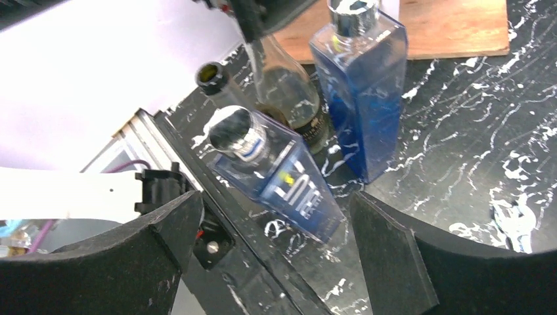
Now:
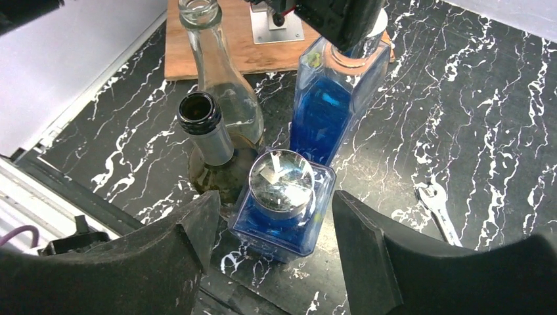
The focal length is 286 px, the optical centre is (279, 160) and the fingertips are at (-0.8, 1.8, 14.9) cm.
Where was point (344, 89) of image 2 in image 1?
[339, 68]
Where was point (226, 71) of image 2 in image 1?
[279, 56]
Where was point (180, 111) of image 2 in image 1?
[198, 76]
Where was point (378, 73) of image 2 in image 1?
[397, 55]
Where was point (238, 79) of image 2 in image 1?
[290, 64]
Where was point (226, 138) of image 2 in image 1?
[244, 105]
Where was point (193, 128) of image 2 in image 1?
[204, 89]
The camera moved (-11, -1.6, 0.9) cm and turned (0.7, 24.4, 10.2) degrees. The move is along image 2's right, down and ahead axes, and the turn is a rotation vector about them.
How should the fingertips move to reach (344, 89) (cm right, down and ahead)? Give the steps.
Same point in image 1: (339, 68)
Lens distortion: small
Corrected for the turn = (339, 68) rotated by (-0.7, -24.4, -10.2) degrees = (199, 72)
Shift in x = 199 - 344 = -145 px
Pixels from centre = 199 - 279 = -80 px
Depth = (focal length * move right - pixels from centre * move ahead) / shift = (286 * (-11) - (-80) * 0.9) / (-145) = (-3146 - (-72)) / (-145) = -3074 / (-145) = 21.2 cm
Right of the camera = (x - centre x) * depth / focal length = (344 - 279) * 21.2 / 286 = 4.8 cm
Down from the camera = (y - centre y) * depth / focal length = (89 - 160) * 21.2 / 286 = -5.3 cm
Offset = (right, down, depth) - fingertips = (4.8, -5.3, 21.2) - (-0.8, 1.8, 14.9) = (5.6, -7.1, 6.3) cm
Between the fingers? no
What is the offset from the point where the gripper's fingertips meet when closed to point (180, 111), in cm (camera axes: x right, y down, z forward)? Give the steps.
Same point in image 1: (198, 76)
Lens distortion: small
Corrected for the turn = (198, 76) rotated by (-0.7, -24.4, -10.2) degrees = (19, 90)
Shift in x = 19 - 180 = -161 px
Pixels from centre = 19 - 279 = -260 px
Depth = (focal length * move right - pixels from centre * move ahead) / shift = (286 * (-11) - (-260) * 0.9) / (-161) = (-3146 - (-234)) / (-161) = -2912 / (-161) = 18.1 cm
Right of the camera = (x - centre x) * depth / focal length = (180 - 279) * 18.1 / 286 = -6.3 cm
Down from the camera = (y - centre y) * depth / focal length = (111 - 160) * 18.1 / 286 = -3.1 cm
Offset = (right, down, depth) - fingertips = (-6.3, -3.1, 18.1) - (-0.8, 1.8, 14.9) = (-5.5, -4.9, 3.2) cm
Between the fingers? no
